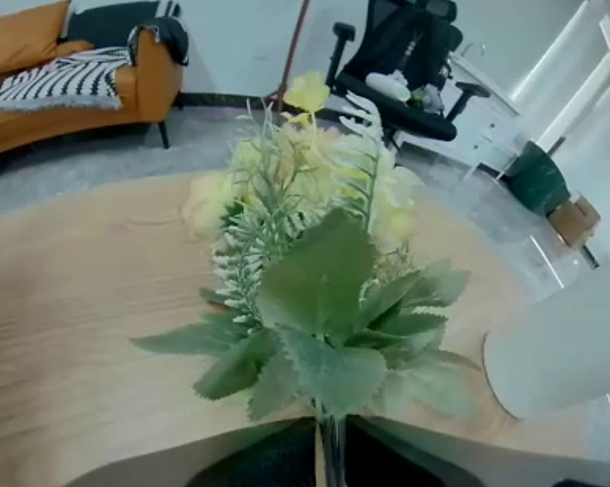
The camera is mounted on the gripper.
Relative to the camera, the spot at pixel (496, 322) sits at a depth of 19.2 cm.
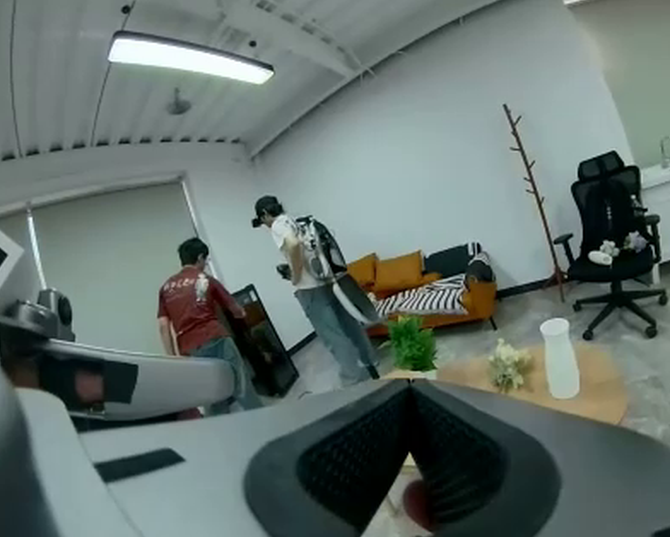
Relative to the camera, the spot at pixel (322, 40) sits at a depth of 196.1 cm.
